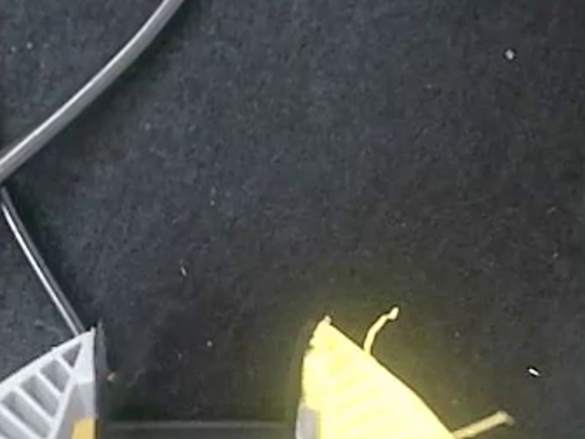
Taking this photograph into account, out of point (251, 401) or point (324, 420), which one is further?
point (251, 401)

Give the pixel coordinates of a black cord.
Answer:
[187,432]

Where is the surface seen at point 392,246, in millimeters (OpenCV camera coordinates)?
(18, 5, 148)

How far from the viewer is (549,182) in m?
0.153

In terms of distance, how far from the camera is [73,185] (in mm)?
137

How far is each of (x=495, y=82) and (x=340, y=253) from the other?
0.135 feet

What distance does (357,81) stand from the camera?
145 millimetres

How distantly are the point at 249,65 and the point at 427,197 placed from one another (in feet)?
0.131

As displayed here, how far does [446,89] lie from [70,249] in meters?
0.073

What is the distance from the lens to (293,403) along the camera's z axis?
5.72 inches

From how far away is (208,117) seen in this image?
0.462 ft

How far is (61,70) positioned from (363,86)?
54 mm

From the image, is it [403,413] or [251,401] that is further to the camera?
[251,401]

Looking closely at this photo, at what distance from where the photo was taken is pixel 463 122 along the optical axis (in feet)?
0.490

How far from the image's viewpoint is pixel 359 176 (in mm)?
146

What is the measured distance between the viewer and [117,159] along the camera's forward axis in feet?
0.453

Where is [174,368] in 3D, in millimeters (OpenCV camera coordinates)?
(-21, 27, 141)
